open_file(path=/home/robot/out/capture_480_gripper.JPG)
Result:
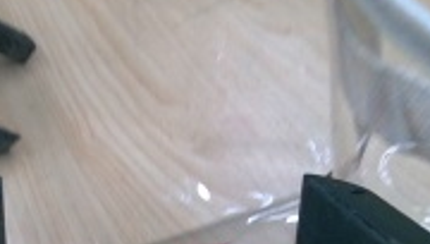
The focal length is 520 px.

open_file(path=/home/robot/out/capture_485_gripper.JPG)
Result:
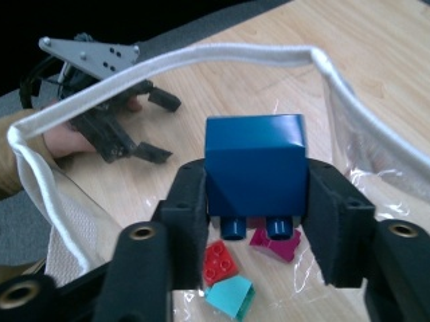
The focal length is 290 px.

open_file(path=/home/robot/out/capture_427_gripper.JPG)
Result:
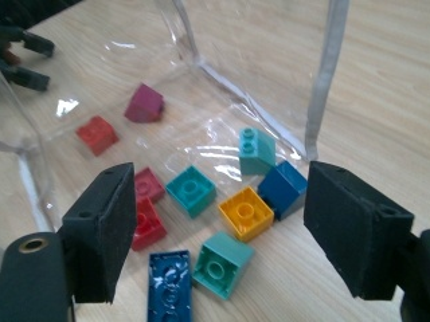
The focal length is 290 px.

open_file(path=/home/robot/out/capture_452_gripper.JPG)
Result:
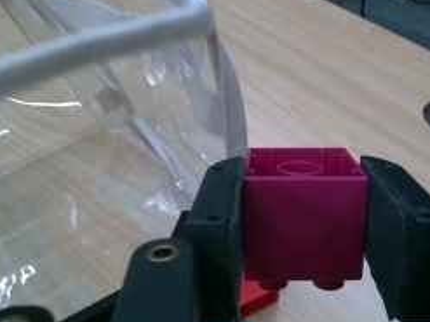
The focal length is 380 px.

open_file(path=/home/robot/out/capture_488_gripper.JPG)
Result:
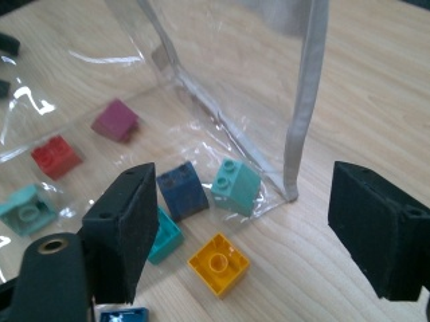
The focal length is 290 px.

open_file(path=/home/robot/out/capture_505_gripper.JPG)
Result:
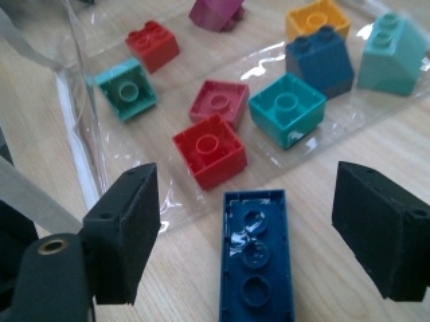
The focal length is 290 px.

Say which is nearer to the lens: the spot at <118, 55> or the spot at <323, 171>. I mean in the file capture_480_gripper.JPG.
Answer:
The spot at <323, 171> is nearer.
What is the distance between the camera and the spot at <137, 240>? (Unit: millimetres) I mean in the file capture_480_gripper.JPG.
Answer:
Approximately 298 millimetres.
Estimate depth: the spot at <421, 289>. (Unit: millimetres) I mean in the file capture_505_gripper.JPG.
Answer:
It's 69 millimetres away.
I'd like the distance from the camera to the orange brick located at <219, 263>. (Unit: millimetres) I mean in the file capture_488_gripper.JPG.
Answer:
205 millimetres or so.
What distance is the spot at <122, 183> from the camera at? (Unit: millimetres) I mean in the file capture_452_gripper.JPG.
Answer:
Maybe 336 millimetres.
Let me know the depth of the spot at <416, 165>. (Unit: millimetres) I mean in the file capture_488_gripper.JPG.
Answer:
Maybe 251 millimetres.
